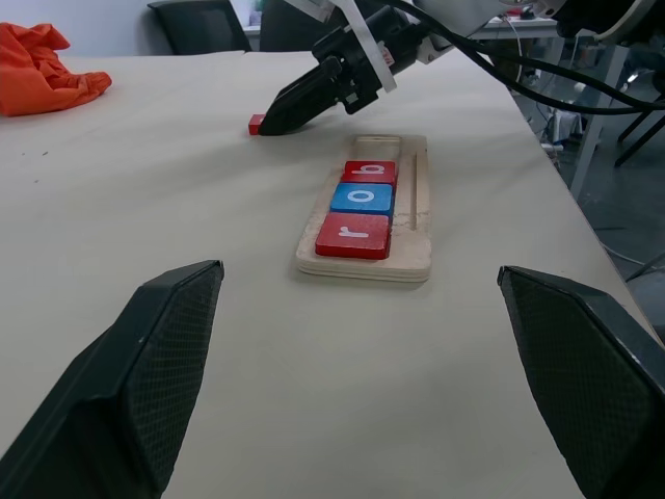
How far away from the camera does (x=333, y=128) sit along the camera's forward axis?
13.49 inches

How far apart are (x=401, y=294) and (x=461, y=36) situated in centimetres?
20.0

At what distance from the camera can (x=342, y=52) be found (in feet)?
0.935

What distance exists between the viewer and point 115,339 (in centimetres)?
6.3

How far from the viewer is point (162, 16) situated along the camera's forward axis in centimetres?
100.0

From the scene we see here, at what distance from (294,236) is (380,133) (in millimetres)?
153

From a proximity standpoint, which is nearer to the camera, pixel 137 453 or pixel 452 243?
pixel 137 453

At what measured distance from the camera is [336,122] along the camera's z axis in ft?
1.164

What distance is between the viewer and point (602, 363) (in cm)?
6.5

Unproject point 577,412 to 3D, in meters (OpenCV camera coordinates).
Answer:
(0.042, 0.028, 0.071)

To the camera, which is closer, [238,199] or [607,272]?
[607,272]

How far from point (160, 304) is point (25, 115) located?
1.620ft

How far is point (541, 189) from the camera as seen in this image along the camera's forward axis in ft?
0.808

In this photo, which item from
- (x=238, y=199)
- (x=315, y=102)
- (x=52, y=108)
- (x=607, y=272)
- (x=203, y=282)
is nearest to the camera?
(x=203, y=282)

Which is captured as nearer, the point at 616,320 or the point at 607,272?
the point at 616,320

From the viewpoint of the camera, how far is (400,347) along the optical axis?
0.486 ft

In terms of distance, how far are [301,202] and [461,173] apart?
0.355ft

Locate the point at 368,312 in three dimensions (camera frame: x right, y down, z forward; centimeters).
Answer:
(1.3, 2.4, 16.6)

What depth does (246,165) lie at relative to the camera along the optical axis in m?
0.290

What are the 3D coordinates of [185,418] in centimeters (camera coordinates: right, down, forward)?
(-2.9, 3.1, 7.7)

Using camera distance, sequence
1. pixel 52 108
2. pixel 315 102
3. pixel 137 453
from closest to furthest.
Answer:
pixel 137 453 → pixel 315 102 → pixel 52 108

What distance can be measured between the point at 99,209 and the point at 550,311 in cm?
25.4
